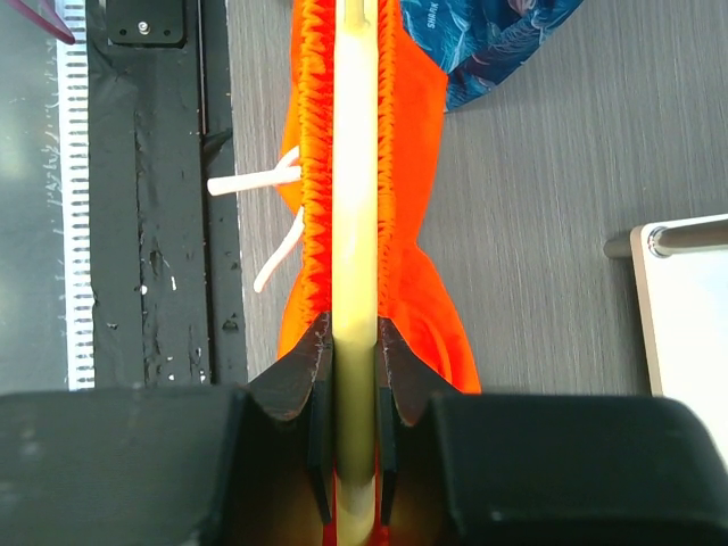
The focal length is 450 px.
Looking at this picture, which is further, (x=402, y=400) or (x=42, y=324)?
(x=42, y=324)

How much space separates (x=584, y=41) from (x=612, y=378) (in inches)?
14.52

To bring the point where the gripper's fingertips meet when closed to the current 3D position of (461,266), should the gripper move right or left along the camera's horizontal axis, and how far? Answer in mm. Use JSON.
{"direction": "right", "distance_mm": 101}

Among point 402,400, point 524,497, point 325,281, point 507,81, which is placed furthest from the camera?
point 507,81

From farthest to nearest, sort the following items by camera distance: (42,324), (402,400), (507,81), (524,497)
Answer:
1. (507,81)
2. (42,324)
3. (402,400)
4. (524,497)

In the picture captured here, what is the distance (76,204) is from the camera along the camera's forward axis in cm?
41.4

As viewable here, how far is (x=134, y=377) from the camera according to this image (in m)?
0.41

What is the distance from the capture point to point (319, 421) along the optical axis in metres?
0.07

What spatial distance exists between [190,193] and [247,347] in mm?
159

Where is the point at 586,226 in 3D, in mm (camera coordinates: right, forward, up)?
(238, 477, 49)

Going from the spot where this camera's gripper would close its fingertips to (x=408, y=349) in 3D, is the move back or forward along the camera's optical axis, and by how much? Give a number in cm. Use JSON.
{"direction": "back", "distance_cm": 4.0}

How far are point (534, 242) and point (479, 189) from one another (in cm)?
8.1

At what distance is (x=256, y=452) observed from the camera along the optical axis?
4.4 centimetres

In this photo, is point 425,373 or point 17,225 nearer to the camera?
point 425,373

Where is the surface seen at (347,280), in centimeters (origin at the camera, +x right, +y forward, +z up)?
(-0.5, 12.0, -0.2)

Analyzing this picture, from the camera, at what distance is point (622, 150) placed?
1.593 feet

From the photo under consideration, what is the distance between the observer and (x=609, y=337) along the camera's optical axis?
1.557 feet

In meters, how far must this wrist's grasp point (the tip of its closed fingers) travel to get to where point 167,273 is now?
0.33

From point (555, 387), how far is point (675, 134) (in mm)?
313

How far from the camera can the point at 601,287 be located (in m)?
0.48

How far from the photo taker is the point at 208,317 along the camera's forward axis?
43.2 centimetres

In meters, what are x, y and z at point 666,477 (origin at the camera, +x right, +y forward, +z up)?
(0.021, 0.031, -0.014)

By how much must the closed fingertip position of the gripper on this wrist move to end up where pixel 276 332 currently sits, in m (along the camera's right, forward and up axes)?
(-0.084, 0.285, -0.041)

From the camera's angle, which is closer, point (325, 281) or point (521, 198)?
point (325, 281)

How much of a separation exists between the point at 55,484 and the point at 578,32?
0.59 m

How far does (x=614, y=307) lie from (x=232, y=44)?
0.48 meters

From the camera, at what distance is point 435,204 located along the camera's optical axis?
0.46 meters
